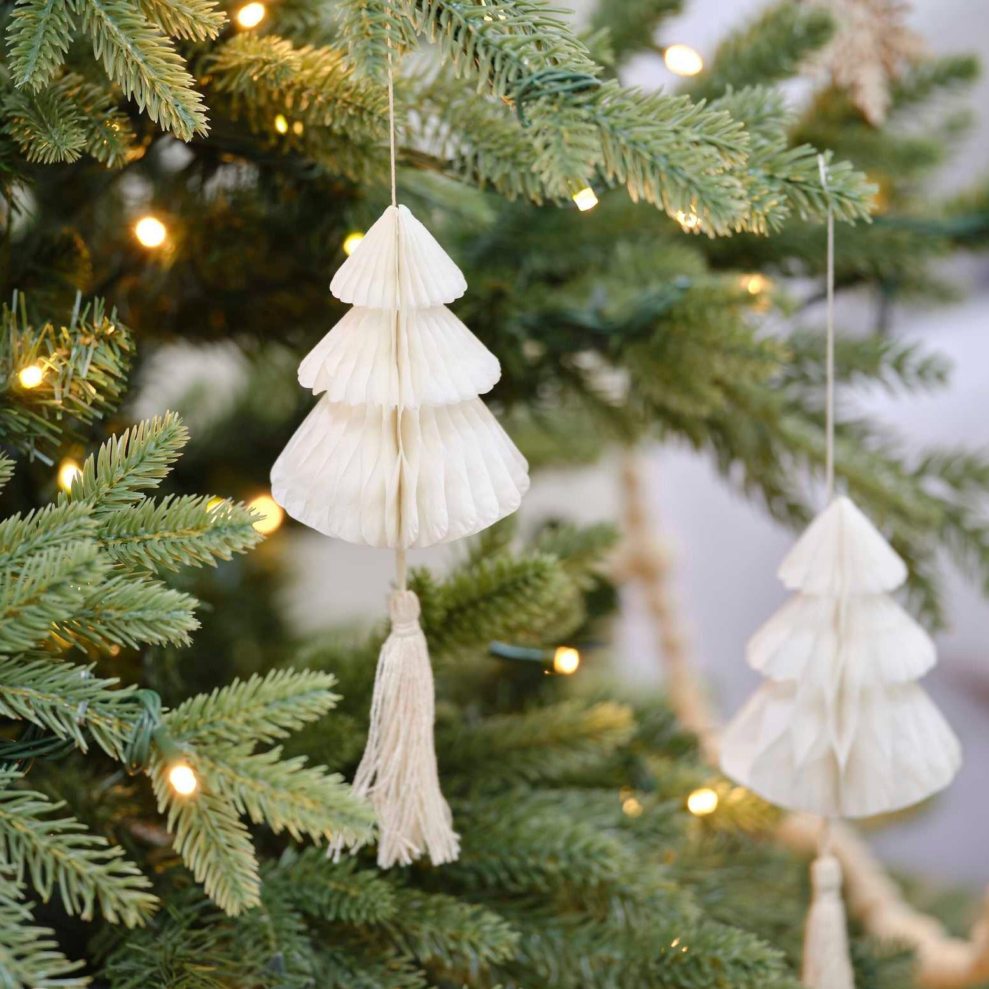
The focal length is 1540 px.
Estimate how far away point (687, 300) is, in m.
0.540
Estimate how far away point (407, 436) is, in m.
0.438
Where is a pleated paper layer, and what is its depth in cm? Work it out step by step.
Position in the image: (399, 472)
Edge pixels: (271, 474), (526, 472)
Size in the image = sqrt((526 - 271)^2 + (474 - 472)^2) = 255 px
Real size: about 7.3 cm
Depth = focal length * real size / size in the image = 1540 * 7.3 / 255 = 44.1 cm
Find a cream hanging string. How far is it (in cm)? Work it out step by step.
Position in the image: (394, 202)
Edge pixels: (390, 4), (401, 589)
Size in the image = sqrt((401 - 390)^2 + (589 - 4)^2) = 585 px
Real size: about 17.5 cm
Depth = focal length * real size / size in the image = 1540 * 17.5 / 585 = 46.1 cm
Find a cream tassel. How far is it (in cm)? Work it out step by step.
Position in the image: (405, 749)
Edge pixels: (399, 590), (408, 863)
Size in the image = sqrt((408 - 399)^2 + (863 - 590)^2) = 273 px
Real size: about 8.2 cm
Depth = focal length * real size / size in the image = 1540 * 8.2 / 273 = 46.3 cm
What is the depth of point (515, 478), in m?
0.451
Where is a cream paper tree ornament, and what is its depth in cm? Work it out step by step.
Position in the image: (399, 485)
Edge pixels: (394, 208), (405, 860)
Size in the image = sqrt((405 - 394)^2 + (860 - 208)^2) = 652 px
Real size: about 18.6 cm
Depth = focal length * real size / size in the image = 1540 * 18.6 / 652 = 43.9 cm
